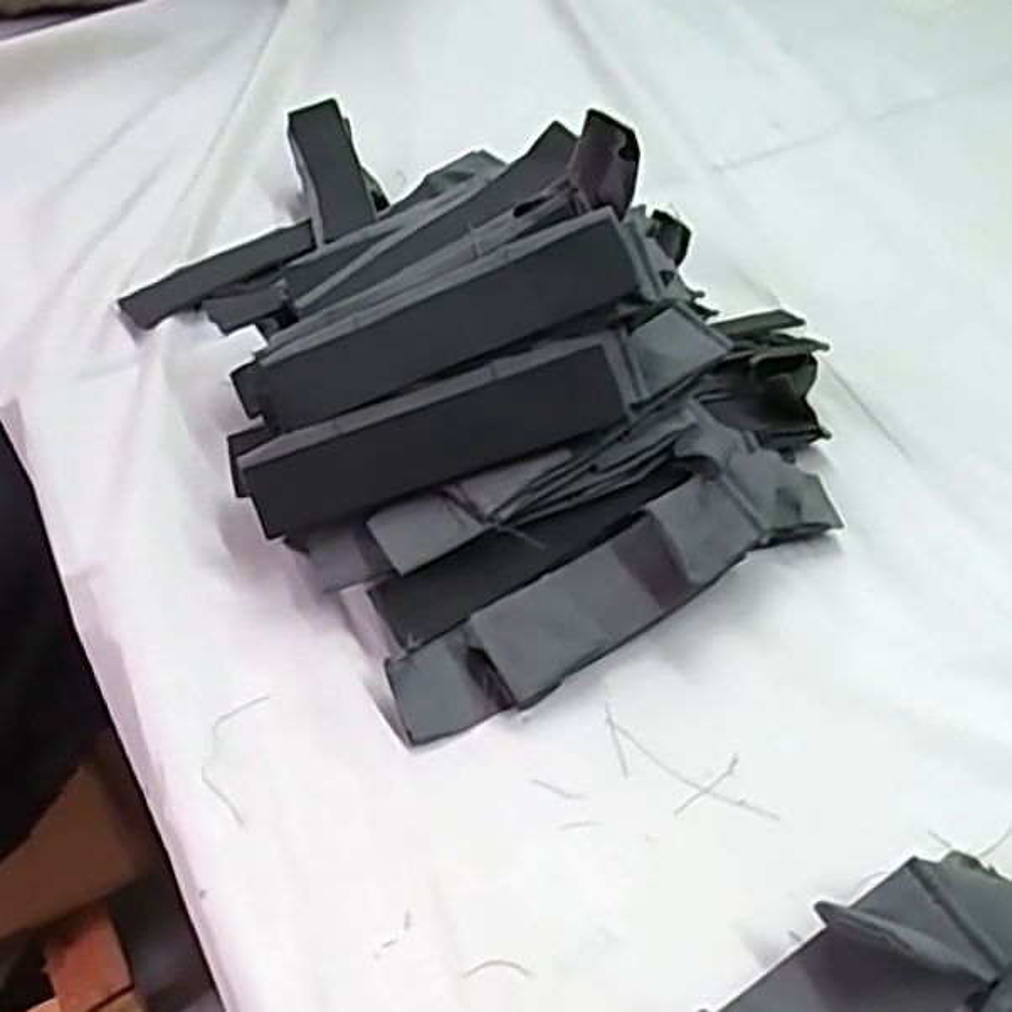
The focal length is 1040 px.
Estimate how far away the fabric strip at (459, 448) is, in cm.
49.8
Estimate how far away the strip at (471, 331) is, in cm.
49.7
